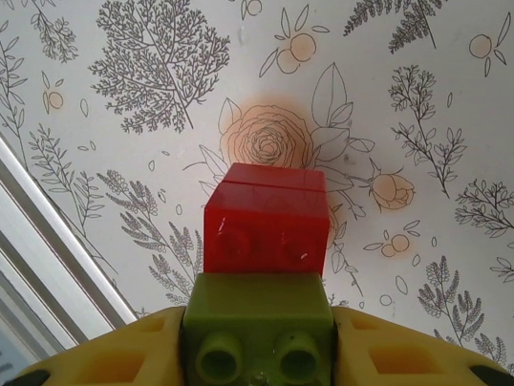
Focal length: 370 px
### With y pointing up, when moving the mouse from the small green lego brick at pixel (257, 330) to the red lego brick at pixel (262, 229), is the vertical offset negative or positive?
Positive.

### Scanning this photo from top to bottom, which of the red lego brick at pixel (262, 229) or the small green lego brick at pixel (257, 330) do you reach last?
The small green lego brick.

